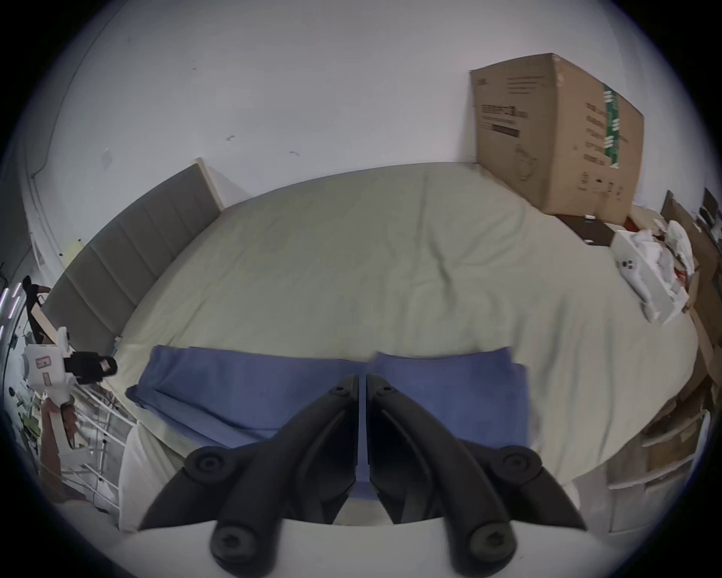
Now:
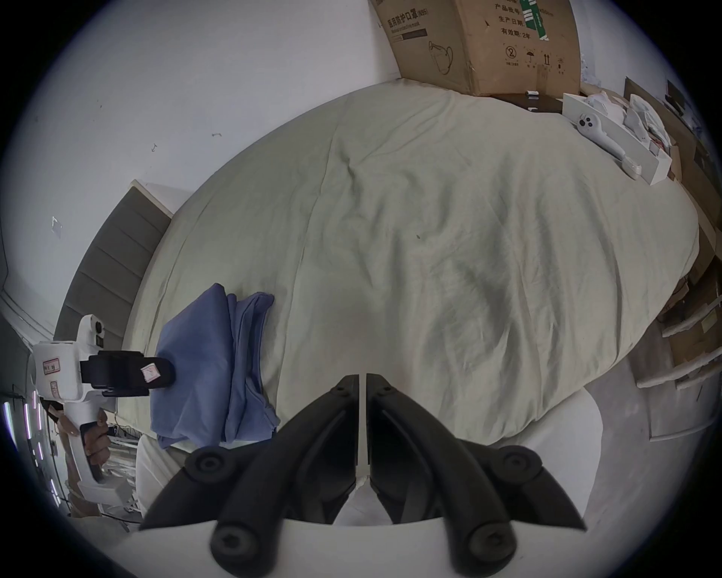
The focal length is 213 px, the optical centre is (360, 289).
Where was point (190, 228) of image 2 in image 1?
[247, 241]
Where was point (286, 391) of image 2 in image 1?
hidden
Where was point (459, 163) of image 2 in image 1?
[530, 297]
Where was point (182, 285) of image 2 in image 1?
[236, 304]
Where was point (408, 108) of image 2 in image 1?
[489, 212]
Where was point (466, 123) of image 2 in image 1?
[538, 250]
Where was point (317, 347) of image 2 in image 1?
hidden
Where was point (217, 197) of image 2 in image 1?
[285, 223]
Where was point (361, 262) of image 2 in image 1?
[451, 370]
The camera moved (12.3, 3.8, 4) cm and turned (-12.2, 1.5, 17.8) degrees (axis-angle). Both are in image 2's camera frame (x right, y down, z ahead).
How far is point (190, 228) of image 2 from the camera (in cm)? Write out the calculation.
Match in image 1: (247, 241)
Lens distortion: too large to triangulate
Depth by eye ≈ 52.4 cm
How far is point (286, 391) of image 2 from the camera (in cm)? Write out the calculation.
Match in image 1: hidden, so can't triangulate
Depth by eye ≈ 17.5 cm
